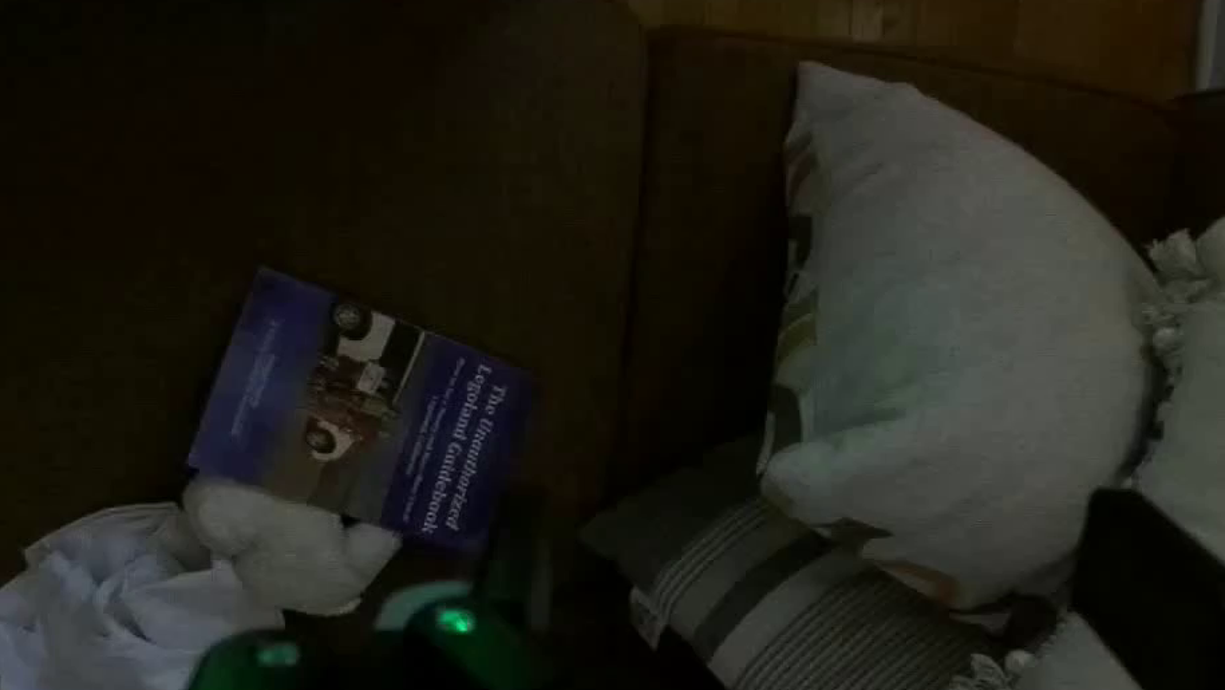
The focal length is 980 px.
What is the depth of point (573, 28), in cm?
77.3
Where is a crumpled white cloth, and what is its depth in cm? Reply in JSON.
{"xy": [115, 650], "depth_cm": 68.7}
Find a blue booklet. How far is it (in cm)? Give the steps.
Location: (363, 409)
Edge pixels: (219, 366), (509, 472)
Span in pixels = sqrt((509 - 219)**2 + (472 - 366)**2) = 309 px
Physical span ~ 23.2 cm
Depth = focal length * physical span / span in pixels = 980 * 23.2 / 309 = 73.6 cm
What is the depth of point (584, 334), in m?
0.812
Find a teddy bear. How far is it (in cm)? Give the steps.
Location: (289, 547)
Edge pixels: (189, 524), (371, 581)
Span in pixels = sqrt((371 - 189)**2 + (581 - 524)**2) = 191 px
Physical span ~ 13.3 cm
Depth = focal length * physical span / span in pixels = 980 * 13.3 / 191 = 68.2 cm
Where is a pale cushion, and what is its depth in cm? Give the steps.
Location: (965, 367)
Edge pixels: (783, 327), (1149, 358)
Span in pixels = sqrt((1149 - 783)**2 + (358 - 327)**2) = 367 px
Physical span ~ 24.3 cm
Depth = focal length * physical span / span in pixels = 980 * 24.3 / 367 = 64.9 cm
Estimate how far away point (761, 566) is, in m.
0.762
